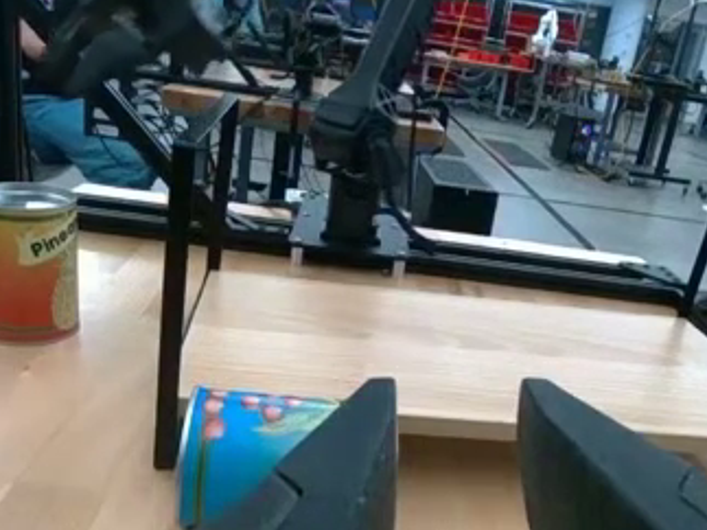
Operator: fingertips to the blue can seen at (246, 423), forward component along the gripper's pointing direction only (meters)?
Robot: 0.194 meters
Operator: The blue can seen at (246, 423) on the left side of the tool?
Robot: yes
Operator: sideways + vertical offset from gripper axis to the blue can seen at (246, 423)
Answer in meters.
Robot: left 0.083 meters, then down 0.113 meters
